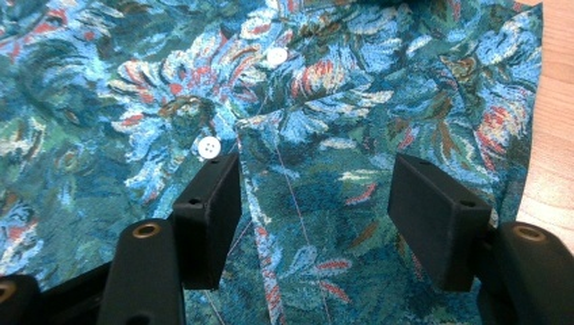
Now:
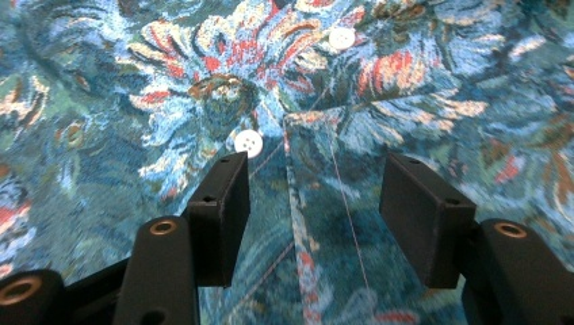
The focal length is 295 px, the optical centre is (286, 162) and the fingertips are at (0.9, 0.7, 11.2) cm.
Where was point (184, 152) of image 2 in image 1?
[159, 161]
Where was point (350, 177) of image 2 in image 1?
[291, 163]
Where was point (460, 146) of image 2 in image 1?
[372, 126]
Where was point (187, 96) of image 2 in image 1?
[157, 116]
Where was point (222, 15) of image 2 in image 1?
[182, 49]
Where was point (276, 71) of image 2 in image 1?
[228, 88]
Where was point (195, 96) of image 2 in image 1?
[164, 116]
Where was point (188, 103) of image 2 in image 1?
[159, 122]
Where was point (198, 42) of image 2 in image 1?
[164, 73]
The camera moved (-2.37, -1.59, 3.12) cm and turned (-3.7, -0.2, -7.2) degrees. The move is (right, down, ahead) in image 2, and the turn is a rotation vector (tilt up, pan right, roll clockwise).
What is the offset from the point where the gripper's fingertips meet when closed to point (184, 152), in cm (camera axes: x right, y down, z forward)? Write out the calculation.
Same point in image 1: (159, 161)
Lens distortion: small
Corrected for the turn = (159, 161) rotated by (3.7, 0.2, 7.2) degrees = (162, 126)
Parallax in y = 126 − 152 = -26 px
Pixels from centre = 126 − 162 = -36 px
Depth = (focal length × move down − pixels from centre × move ahead) ÷ parallax = (295 × (-1.59) − (-36) × 3.12) ÷ (-26) = (-469.05 − (-112.32)) ÷ (-26) = -356.73 ÷ (-26) = 13.7 cm
Right of the camera = (x − centre x) × depth ÷ focal length = (184 − 286) × 13.7 ÷ 295 = -4.7 cm
Down from the camera = (y − centre y) × depth ÷ focal length = (152 − 162) × 13.7 ÷ 295 = -0.5 cm
Offset = (right, down, depth) − fingertips = (-4.7, -0.5, 13.7) − (0.9, 0.7, 11.2) = (-5.6, -1.2, 2.5) cm
Between the fingers? no
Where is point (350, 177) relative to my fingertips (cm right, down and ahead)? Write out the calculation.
Same point in image 1: (291, 163)
Lens distortion: small
Corrected for the turn = (291, 163) rotated by (3.7, 0.2, 7.2) degrees = (293, 145)
Parallax in x = 293 − 350 = -57 px
Pixels from centre = 293 − 286 = 7 px
Depth = (focal length × move right − pixels from centre × move ahead) ÷ parallax = (295 × (-2.37) − 7 × 3.12) ÷ (-57) = (-699.15 − 21.84) ÷ (-57) = -720.99 ÷ (-57) = 12.6 cm
Right of the camera = (x − centre x) × depth ÷ focal length = (350 − 286) × 12.6 ÷ 295 = 2.7 cm
Down from the camera = (y − centre y) × depth ÷ focal length = (177 − 162) × 12.6 ÷ 295 = 0.6 cm
Offset = (right, down, depth) − fingertips = (2.7, 0.6, 12.6) − (0.9, 0.7, 11.2) = (1.8, -0.1, 1.4) cm
Between the fingers? maybe
